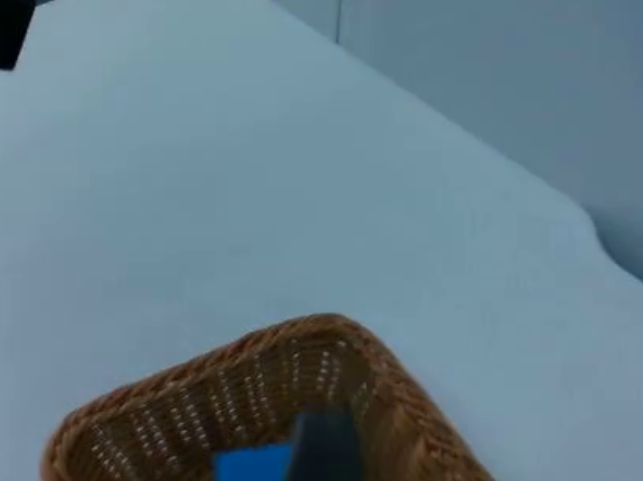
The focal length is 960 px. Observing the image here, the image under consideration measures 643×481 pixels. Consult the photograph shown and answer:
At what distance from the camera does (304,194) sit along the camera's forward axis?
27.89 inches

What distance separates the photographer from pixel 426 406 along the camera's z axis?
50.8 centimetres

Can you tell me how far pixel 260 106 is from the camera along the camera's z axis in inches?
30.60

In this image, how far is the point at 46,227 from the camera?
2.186ft

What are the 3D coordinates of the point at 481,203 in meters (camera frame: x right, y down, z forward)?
(0.117, -0.027, 0.713)

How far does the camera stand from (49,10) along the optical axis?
85.5 centimetres

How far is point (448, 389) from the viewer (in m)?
0.595

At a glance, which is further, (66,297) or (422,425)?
(66,297)

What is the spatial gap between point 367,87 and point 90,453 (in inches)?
16.68

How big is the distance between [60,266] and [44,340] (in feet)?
0.209

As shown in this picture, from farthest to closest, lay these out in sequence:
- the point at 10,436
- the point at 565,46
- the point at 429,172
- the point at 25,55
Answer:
the point at 25,55 > the point at 429,172 > the point at 565,46 > the point at 10,436

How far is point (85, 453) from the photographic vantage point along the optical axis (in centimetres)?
48.8

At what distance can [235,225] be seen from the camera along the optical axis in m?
0.680

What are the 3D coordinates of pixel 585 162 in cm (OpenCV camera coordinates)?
(18.5, -5.5, 69.4)

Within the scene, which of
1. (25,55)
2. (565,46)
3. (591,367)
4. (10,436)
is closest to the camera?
(10,436)

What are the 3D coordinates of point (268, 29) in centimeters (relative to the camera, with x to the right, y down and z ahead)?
(-4.8, -19.0, 85.4)

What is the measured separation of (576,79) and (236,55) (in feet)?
0.975

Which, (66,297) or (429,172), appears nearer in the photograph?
(66,297)

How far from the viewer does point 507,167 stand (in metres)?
0.742

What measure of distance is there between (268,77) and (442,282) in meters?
0.256

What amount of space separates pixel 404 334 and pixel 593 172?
0.188 metres

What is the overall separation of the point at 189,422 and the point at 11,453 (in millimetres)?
108

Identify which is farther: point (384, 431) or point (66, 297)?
point (66, 297)
